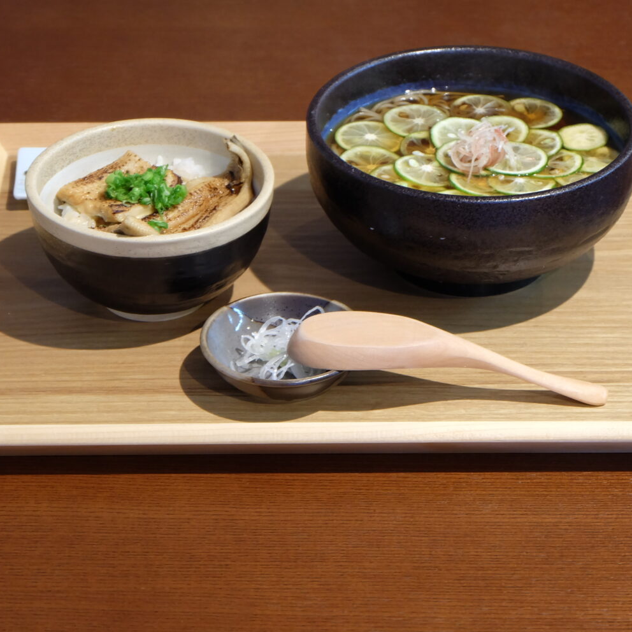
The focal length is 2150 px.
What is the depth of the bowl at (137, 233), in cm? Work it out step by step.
Edges: (26, 192), (273, 192)
Actual span ≈ 13.5 cm
Span in the image = 273 - 26 = 247 px
Depth = focal length · actual span / span in the image = 2150 · 13.5 / 247 = 117.5 cm
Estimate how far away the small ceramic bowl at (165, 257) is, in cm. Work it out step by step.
Edges: (26, 198), (273, 198)
Actual span ≈ 13.5 cm
Span in the image = 273 - 26 = 247 px
Depth = focal length · actual span / span in the image = 2150 · 13.5 / 247 = 117.5 cm
